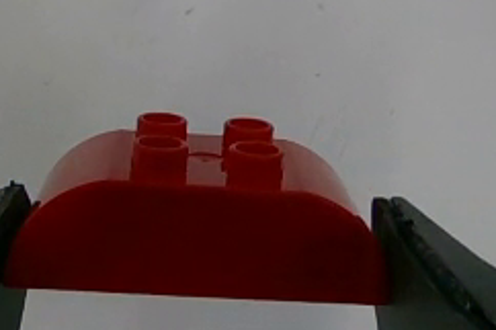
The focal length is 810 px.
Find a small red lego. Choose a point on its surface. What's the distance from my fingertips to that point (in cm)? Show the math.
Where the fingertips would meet: pixel (203, 209), depth: about 14.9 cm
Small red lego: pixel (162, 210), depth: about 12.4 cm
Ahead = object depth - fingertip depth = 12.4 - 14.9 = -2.5 cm
Right of the fingertips: about -0.5 cm
Down from the fingertips: about -0.3 cm
Straight-line distance = sqrt(ahead^2 + right^2 + down^2) = sqrt((-2.5)^2 + (-0.5)^2 + (-0.3)^2) = 2.6 cm
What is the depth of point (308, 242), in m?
0.126
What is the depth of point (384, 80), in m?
0.401
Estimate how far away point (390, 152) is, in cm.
39.2
